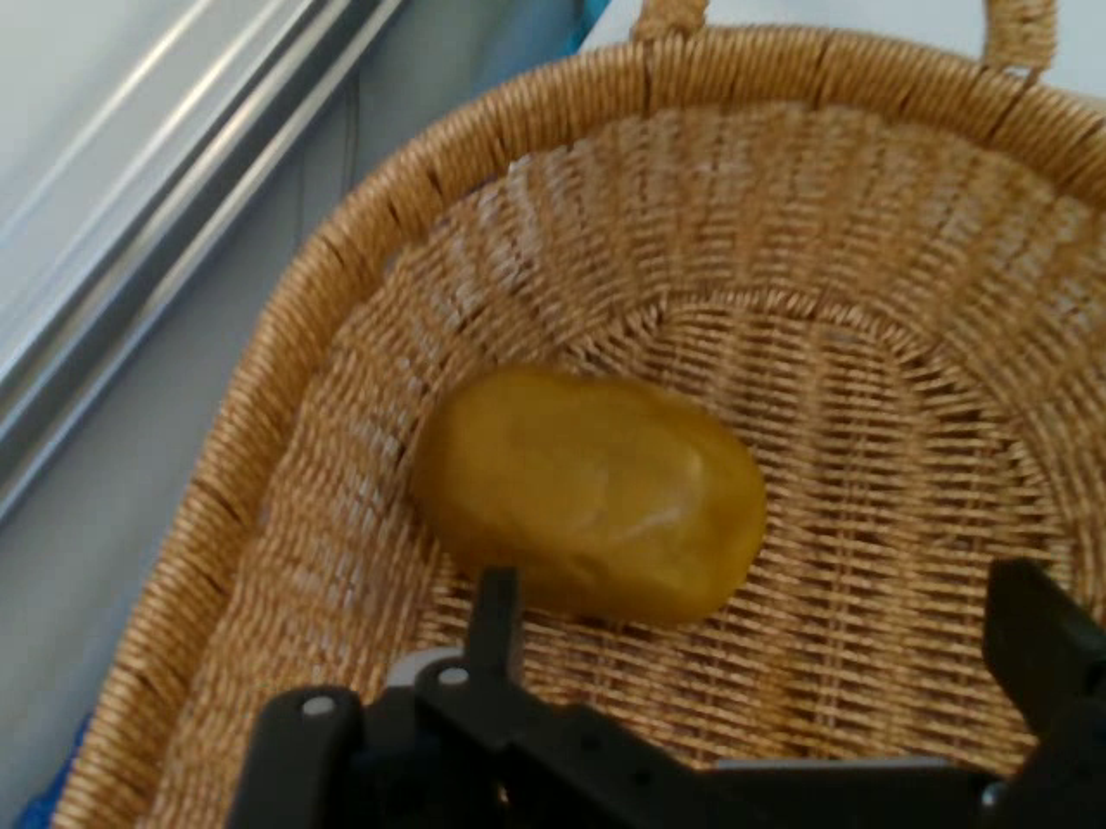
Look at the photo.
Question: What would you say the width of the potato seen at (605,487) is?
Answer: 6 cm.

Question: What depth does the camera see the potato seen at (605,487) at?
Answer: 25 cm.

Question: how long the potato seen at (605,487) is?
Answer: 9 cm.

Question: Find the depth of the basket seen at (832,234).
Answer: 32 cm.

